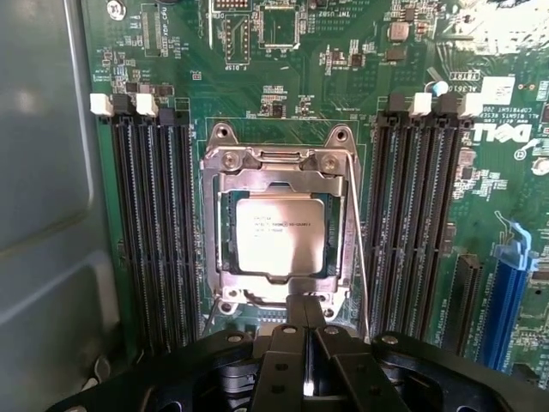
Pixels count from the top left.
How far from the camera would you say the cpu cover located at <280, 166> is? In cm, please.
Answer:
15.6 cm
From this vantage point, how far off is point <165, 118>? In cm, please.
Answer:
14.0 cm
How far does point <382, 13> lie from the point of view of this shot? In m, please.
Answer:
0.141 m
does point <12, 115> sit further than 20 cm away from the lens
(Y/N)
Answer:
N
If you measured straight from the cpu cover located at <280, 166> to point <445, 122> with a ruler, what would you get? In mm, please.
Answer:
72 mm
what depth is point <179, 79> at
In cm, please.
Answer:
15.4 cm
